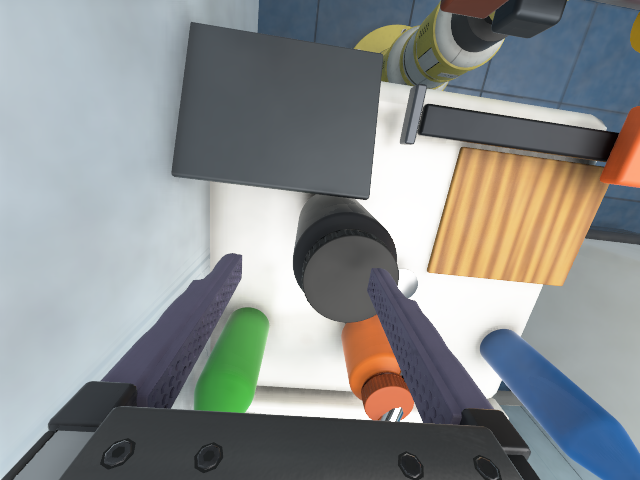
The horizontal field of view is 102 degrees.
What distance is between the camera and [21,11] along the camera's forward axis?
4.29 inches

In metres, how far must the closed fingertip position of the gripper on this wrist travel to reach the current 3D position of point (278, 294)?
0.25

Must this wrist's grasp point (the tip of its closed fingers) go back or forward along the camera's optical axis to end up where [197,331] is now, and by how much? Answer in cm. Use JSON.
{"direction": "back", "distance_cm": 7.0}

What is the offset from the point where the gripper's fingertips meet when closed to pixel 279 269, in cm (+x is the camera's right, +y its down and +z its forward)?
(-5.2, 2.3, 21.9)

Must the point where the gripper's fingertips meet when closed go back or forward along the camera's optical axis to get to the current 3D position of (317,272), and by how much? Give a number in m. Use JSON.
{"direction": "forward", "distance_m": 0.026}

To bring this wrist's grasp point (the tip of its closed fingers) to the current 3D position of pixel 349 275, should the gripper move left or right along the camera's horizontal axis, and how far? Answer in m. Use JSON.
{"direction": "right", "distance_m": 0.030}

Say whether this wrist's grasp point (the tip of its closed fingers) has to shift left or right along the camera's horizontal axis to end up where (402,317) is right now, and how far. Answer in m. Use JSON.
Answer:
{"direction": "right", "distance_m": 0.045}

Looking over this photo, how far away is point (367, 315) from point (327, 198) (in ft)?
0.45

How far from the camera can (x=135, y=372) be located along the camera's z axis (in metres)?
0.07

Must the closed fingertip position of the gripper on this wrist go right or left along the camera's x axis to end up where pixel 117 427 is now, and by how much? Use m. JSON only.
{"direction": "left", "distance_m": 0.029}

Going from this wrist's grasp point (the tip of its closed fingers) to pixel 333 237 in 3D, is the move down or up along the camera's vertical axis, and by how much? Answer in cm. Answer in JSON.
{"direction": "up", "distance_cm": 2.3}

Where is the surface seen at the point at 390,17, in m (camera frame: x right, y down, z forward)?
(0.273, -0.861, 1.009)

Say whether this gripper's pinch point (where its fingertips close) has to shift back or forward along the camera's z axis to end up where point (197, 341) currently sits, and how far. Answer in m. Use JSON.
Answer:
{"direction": "back", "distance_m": 0.071}

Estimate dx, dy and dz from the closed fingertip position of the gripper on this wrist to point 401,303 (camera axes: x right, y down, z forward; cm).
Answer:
(4.8, 1.0, -4.1)

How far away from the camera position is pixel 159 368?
0.245 ft

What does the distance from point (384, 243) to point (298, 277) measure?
78mm

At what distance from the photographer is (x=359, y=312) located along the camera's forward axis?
0.20 metres

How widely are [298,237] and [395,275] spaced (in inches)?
3.44

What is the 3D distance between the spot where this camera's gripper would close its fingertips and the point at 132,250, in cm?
13.9

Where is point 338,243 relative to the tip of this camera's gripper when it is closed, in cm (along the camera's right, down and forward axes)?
(2.2, -1.9, 1.9)
